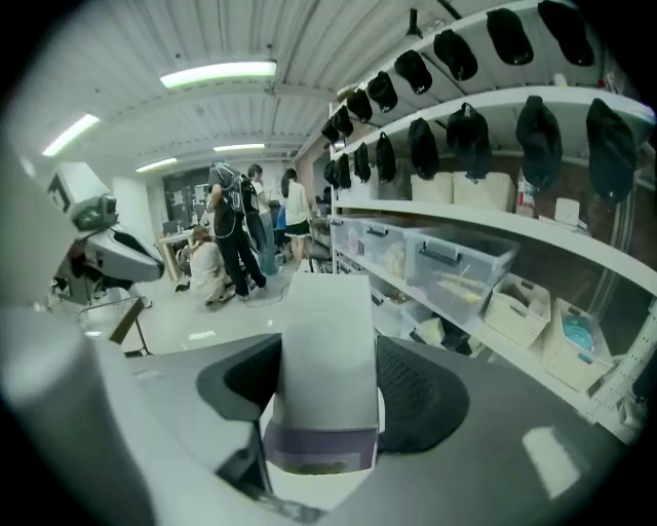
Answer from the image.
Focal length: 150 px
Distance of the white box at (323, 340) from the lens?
3.3 in.
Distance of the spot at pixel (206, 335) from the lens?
43.3 in.
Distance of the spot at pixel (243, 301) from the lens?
63.9 in.
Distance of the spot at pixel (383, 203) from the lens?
33.4 in.
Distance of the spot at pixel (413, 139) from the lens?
18.8 in.
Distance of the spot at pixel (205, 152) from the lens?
117.7 in.
